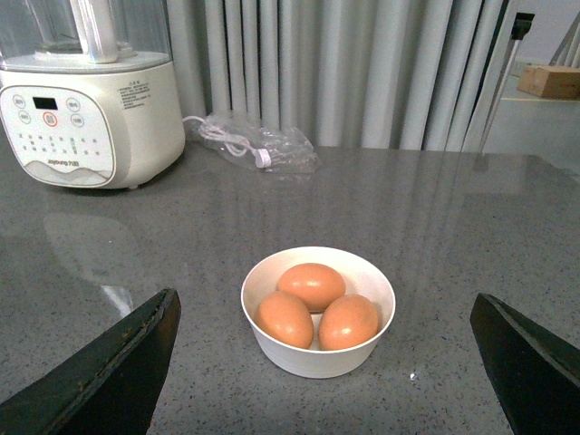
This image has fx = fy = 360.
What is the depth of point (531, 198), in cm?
53.7
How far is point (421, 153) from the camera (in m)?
0.694
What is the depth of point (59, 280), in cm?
36.1
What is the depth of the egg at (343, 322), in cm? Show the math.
Physical span ~ 4.6 cm
Edges: (319, 327), (378, 315)
Apparent span = sqrt((378 - 319)**2 + (327 - 315)**2) = 60 px
Depth = focal length * physical span / apparent span = 360 * 4.6 / 60 = 27.6 cm
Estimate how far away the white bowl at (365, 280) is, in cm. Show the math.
Physical span ~ 11.5 cm
Edges: (253, 267), (373, 347)
Apparent span = sqrt((373 - 253)**2 + (347 - 267)**2) = 144 px
Depth = focal length * physical span / apparent span = 360 * 11.5 / 144 = 28.8 cm
